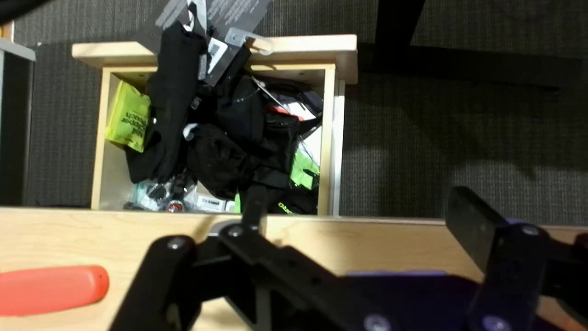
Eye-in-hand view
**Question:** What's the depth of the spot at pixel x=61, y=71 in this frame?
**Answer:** 1216 mm

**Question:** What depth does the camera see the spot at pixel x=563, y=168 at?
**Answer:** 936 mm

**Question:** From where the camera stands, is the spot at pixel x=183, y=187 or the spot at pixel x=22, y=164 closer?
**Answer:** the spot at pixel x=183, y=187

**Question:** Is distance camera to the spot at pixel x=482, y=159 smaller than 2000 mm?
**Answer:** yes

